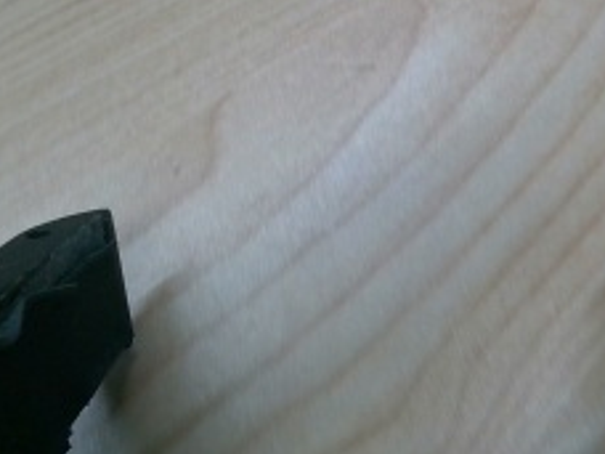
> Find the distance between the point at [266, 288] and the camera. (Unit: meters) Just the number.
0.098
> depth from camera for the point at [539, 11]
(Unit: meters) Just the number.
0.118
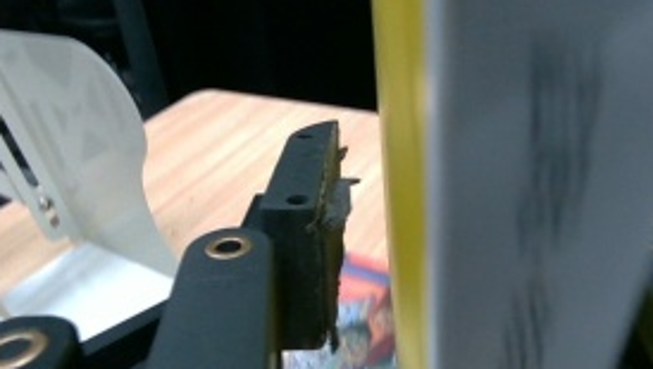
> Find the distance between the point at [44, 227] and the camera. (Unit: meters) Just the number.
0.406
> depth from camera for the point at [156, 34]
(Unit: meters) Just the number.
1.450
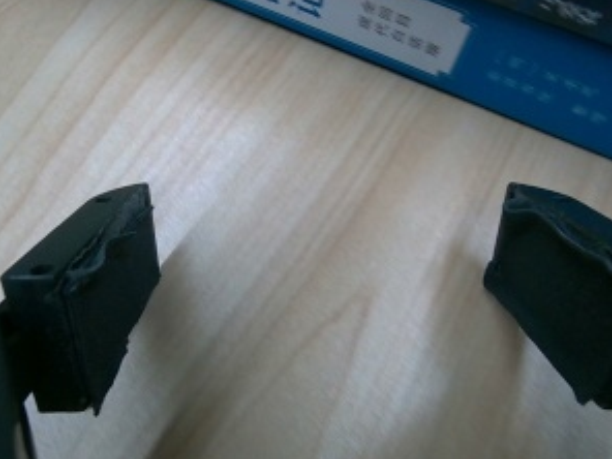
> Find the distance between the point at [178, 5] and the camera. (Unit: meters) Just the number.
0.136
> depth from camera for the point at [52, 325]
(Unit: meters) Just the number.
0.060
